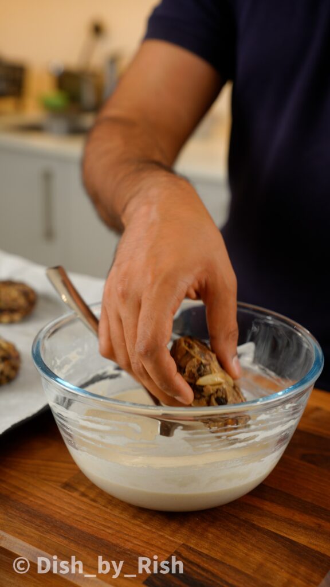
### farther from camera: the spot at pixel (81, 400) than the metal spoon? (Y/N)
N.

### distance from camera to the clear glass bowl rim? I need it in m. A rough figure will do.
About 0.57 metres.

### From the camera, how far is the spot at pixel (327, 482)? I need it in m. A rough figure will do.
About 0.66 metres.

